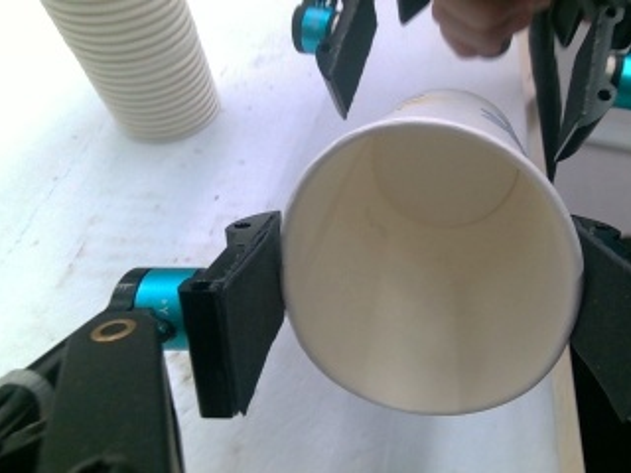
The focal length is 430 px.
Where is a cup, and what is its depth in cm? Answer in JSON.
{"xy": [432, 251], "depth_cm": 15.0}
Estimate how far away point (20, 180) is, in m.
0.27
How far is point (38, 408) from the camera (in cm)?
6.3
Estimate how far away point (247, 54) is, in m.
0.35
